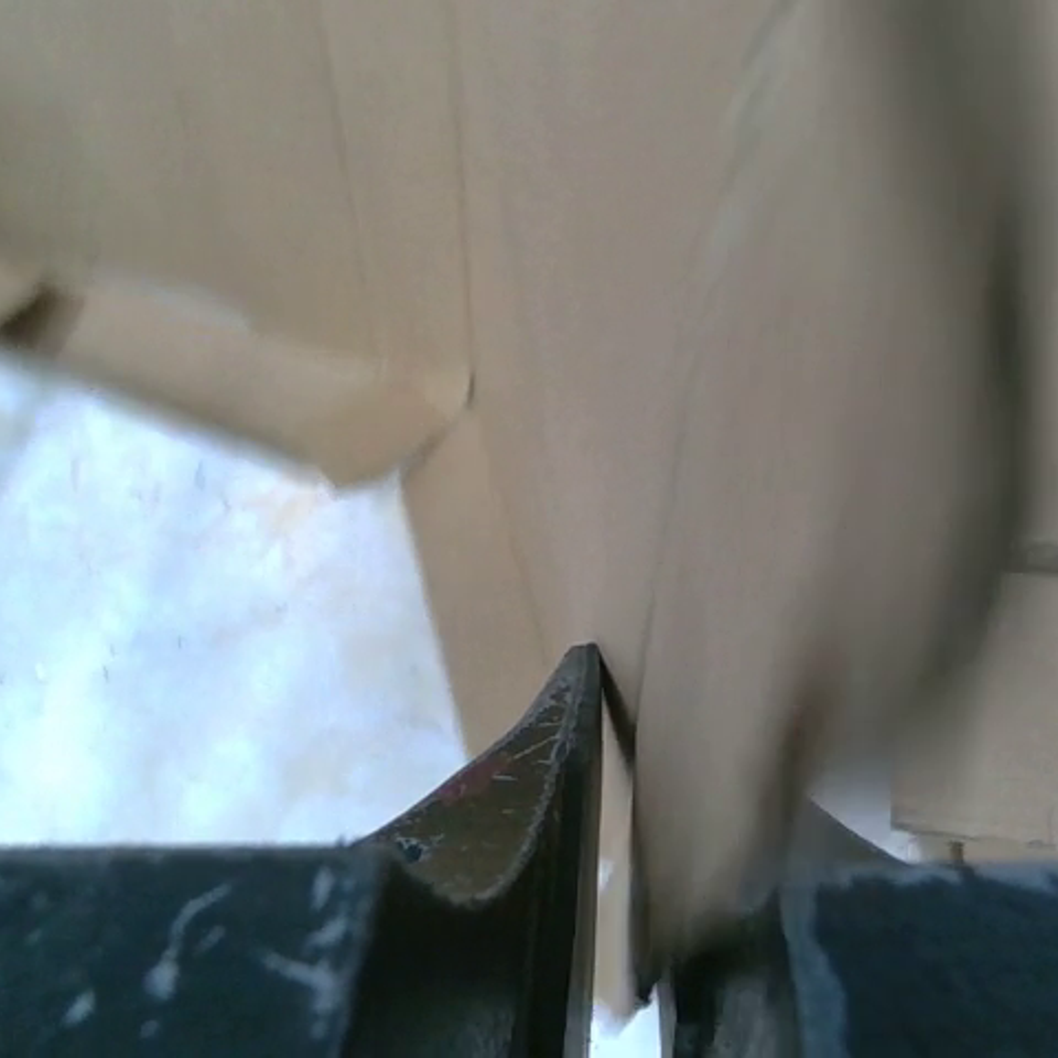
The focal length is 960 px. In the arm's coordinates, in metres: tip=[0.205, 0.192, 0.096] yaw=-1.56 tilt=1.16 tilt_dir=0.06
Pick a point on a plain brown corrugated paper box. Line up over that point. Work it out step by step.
Plain brown corrugated paper box: at (338, 199)
Where the gripper would land: (661, 705)
Gap right in the image ≈ -0.078 m
Gap up in the image ≈ 0.119 m
Image right, in the arm's axes = (cos(yaw), sin(yaw)) = (cos(-1.56), sin(-1.56)) = (0.011, -1.000)
Image up, in the arm's axes = (-sin(yaw), cos(yaw)) = (1.000, 0.011)
Move = gap right * image right + gap up * image up = -0.078 * (0.011, -1.000) + 0.119 * (1.000, 0.011) = (0.118, 0.079) m
New position = tip + move = (0.205, 0.192) + (0.118, 0.079) = (0.323, 0.271) m
Distance to move = sqrt(0.118^2 + 0.079^2) = 0.142 m
Already lined up (within 0.02 m)? 0.142 >= 0.02, so no
